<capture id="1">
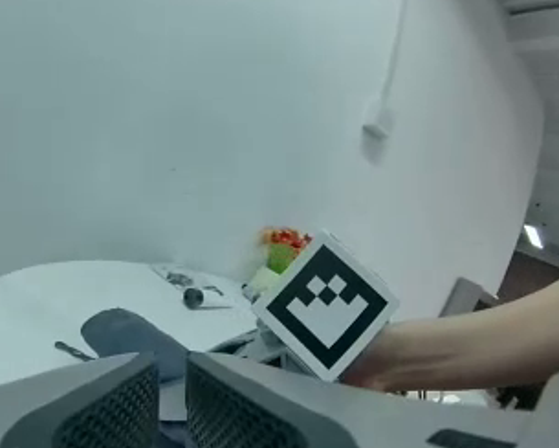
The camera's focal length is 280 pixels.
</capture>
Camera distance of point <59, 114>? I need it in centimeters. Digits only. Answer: 42.1
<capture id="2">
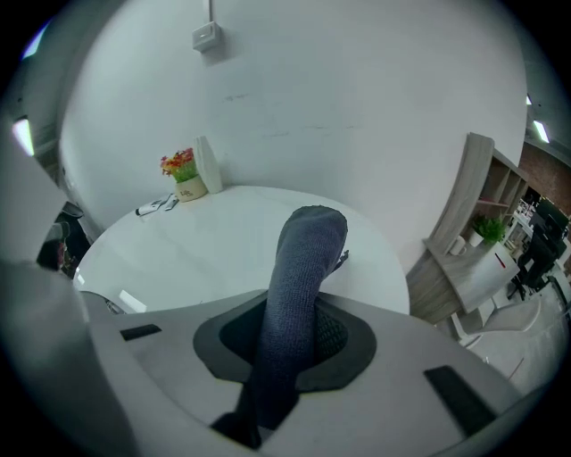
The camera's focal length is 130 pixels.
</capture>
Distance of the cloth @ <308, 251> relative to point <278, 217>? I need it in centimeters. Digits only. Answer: 21.9
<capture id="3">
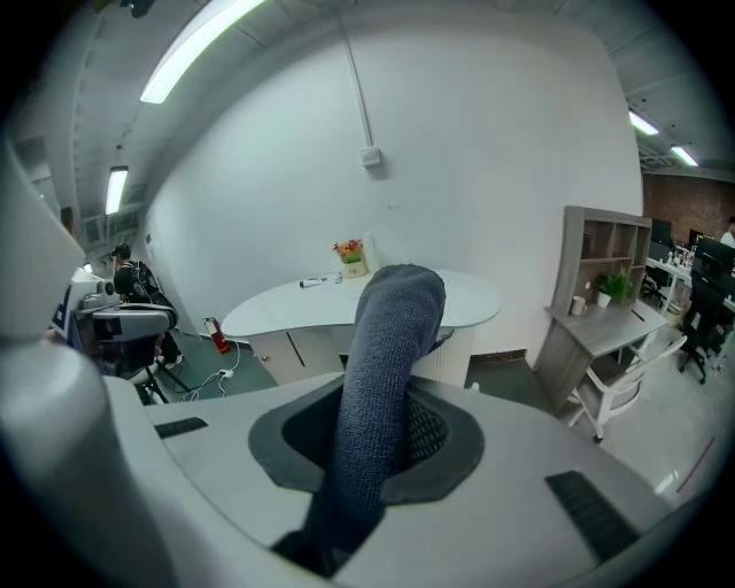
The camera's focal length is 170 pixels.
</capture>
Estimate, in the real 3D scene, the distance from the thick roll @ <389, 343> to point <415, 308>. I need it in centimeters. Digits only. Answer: 2.8
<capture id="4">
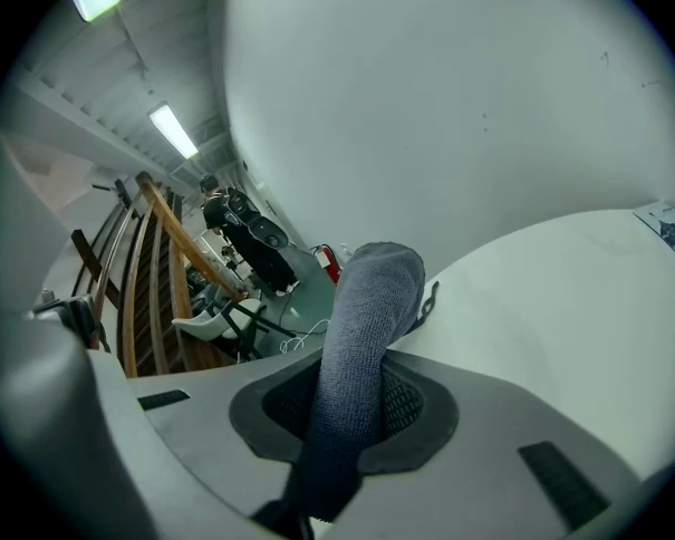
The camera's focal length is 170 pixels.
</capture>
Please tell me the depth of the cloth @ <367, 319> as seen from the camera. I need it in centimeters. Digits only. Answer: 8.5
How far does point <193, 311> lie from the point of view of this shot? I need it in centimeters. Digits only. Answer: 128.6
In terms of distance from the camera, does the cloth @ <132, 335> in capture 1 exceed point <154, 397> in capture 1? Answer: yes
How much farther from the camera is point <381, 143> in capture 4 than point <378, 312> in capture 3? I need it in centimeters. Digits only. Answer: 31.5
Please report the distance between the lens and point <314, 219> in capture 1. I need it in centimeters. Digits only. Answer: 83.1
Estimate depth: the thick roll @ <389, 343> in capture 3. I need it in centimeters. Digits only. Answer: 8.6
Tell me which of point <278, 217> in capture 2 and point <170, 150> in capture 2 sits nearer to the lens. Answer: point <278, 217> in capture 2
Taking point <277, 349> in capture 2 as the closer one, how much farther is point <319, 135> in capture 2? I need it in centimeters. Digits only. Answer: 32.5
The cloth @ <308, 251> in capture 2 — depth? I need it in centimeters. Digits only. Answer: 9.5
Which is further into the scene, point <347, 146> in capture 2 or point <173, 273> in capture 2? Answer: point <347, 146> in capture 2
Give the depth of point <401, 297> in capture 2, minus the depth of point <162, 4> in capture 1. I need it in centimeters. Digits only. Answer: -34.1
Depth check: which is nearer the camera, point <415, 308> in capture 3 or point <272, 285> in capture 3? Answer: point <415, 308> in capture 3
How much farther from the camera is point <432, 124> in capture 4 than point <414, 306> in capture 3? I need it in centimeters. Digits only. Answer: 16.7
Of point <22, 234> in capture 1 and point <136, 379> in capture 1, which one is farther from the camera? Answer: point <22, 234> in capture 1
